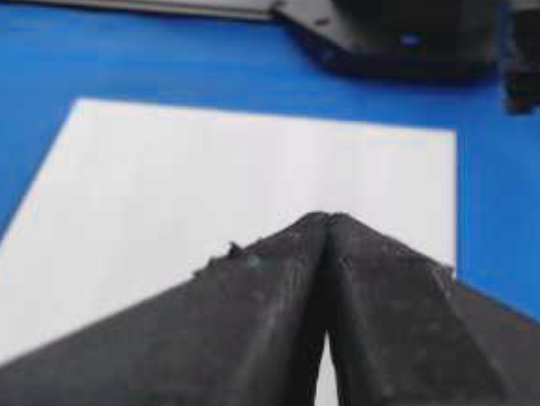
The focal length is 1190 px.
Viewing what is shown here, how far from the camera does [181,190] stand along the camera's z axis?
2.040 feet

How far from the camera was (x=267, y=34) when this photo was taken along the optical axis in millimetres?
779

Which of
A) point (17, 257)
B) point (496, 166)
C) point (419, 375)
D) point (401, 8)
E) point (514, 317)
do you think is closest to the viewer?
point (419, 375)

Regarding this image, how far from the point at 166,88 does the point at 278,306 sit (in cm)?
60.9

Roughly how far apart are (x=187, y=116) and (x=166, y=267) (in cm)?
14.2

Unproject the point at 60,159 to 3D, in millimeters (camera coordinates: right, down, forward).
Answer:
(-113, -24, 646)

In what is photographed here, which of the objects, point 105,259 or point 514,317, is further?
point 105,259

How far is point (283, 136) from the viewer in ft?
2.199

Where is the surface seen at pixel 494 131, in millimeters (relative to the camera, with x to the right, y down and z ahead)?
(130, -42, 684)

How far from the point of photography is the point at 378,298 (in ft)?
0.394

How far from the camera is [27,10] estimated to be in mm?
799

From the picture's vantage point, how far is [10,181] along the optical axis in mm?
630

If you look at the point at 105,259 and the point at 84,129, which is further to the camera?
the point at 84,129

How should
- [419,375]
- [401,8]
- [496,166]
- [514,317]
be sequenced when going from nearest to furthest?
1. [419,375]
2. [514,317]
3. [496,166]
4. [401,8]

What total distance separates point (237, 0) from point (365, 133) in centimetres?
19.3

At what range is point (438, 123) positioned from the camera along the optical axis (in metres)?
0.691

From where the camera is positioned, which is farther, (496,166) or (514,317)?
(496,166)

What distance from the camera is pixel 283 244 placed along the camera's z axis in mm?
144

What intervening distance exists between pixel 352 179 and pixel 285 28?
0.186 meters

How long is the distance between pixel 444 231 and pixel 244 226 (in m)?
0.101

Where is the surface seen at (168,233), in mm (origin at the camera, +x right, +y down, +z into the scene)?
(-50, 15, 591)

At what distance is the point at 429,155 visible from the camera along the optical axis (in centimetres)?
65.7

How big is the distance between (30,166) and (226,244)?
0.418ft
